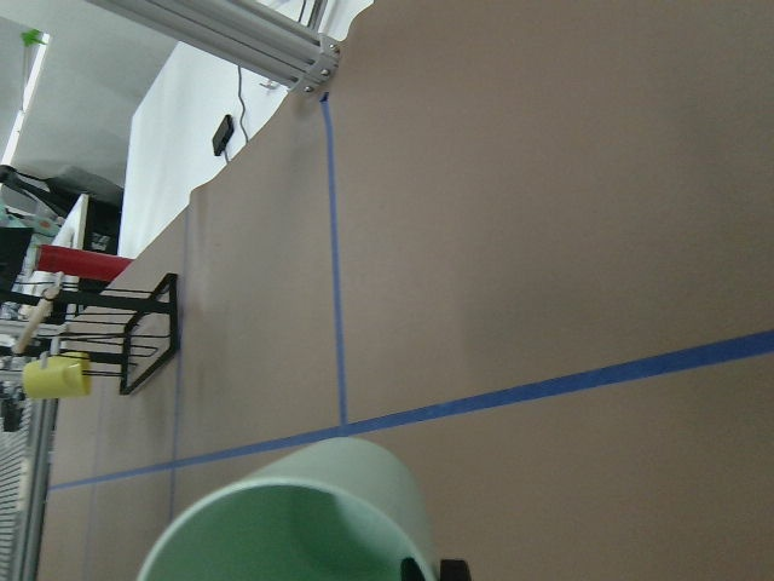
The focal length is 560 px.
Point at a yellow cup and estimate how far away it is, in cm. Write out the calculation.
Location: (57, 380)
Edge pixels: (22, 377), (83, 374)
Apparent size = √((83 - 22)² + (377 - 374)²) = 61 px
Actual size ≈ 8.9 cm
Distance from the camera = focal length · actual size / apparent size = 560 · 8.9 / 61 = 81.7 cm
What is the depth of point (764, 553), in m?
0.250
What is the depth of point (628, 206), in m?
0.325
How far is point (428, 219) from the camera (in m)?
0.455
